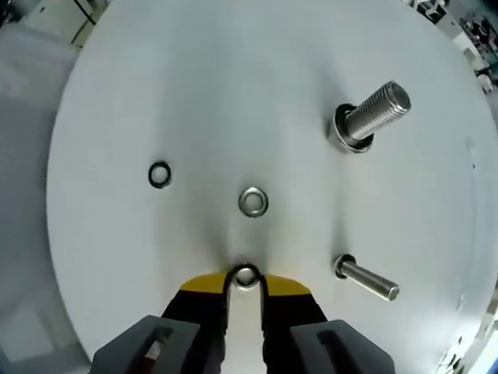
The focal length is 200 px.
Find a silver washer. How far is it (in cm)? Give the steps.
Pixel: (249, 211)
Opposite edges: (253, 187), (253, 217)
Size in pixels = 217 - 187 = 30 px
Real size ≈ 1.9 cm
Depth = focal length · real size / size in pixels = 200 · 1.9 / 30 = 12.7 cm
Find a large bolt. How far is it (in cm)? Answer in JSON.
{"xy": [353, 126], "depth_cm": 10.6}
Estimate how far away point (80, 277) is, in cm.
12.2
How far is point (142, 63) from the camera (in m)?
0.138
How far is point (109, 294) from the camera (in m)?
0.122
